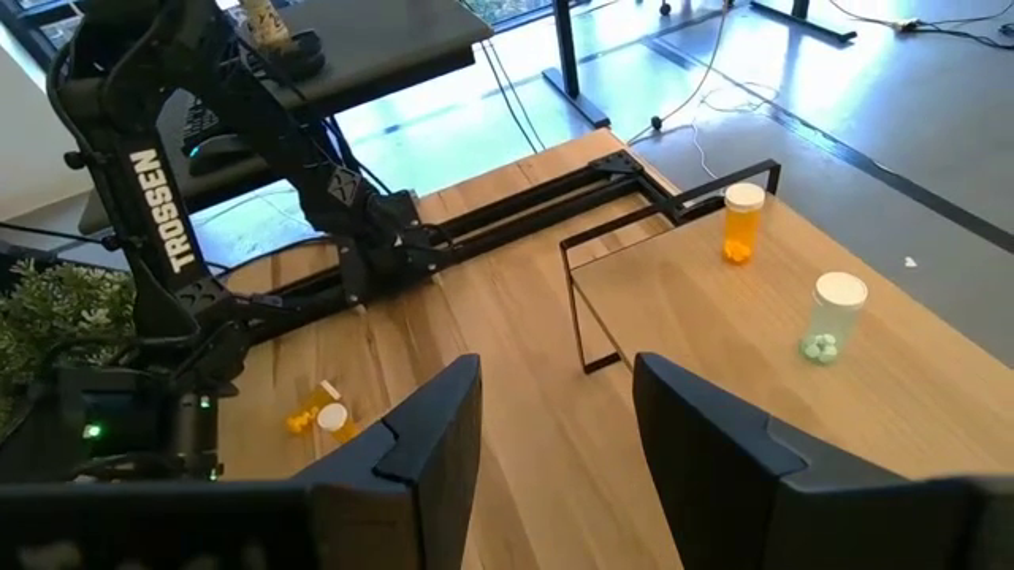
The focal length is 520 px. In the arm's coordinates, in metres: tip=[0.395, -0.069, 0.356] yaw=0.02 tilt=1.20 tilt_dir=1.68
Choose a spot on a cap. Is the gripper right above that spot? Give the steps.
Cap: pixel (843, 292)
Where the gripper would land: below the picture
Offset right in the picture ≈ 0.150 m
Offset up in the picture ≈ 0.149 m
Picture right, in the arm's axes = (cos(yaw), sin(yaw)) = (cos(0.02), sin(0.02)) = (1.000, 0.020)
Picture up, in the arm's axes = (-sin(yaw), cos(yaw)) = (-0.020, 1.000)
Move = offset right · picture right + offset up · picture up = 0.150 · (1.000, 0.020) + 0.149 · (-0.020, 1.000) = (0.147, 0.152) m
Goal = tip + move = (0.395, -0.069) + (0.147, 0.152) = (0.542, 0.083) m
Distance to move = √(0.147² + 0.152²) = 0.211 m
Lined up (within 0.02 m)? 0.211 ≥ 0.02, so no
